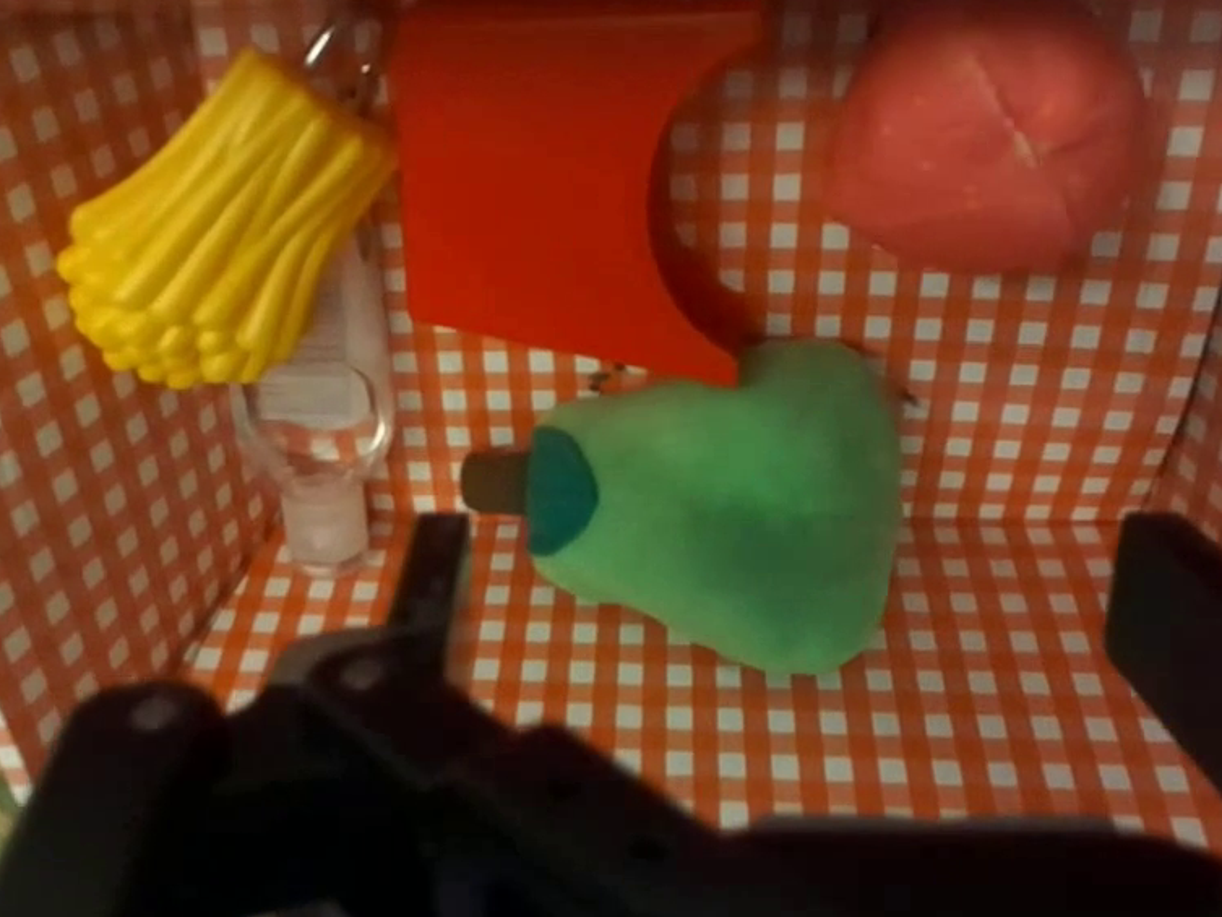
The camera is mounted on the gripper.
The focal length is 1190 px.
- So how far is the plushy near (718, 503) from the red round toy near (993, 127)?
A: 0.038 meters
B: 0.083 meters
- B
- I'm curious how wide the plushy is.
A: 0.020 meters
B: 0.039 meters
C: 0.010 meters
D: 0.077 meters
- D
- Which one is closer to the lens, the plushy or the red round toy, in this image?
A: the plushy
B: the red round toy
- B
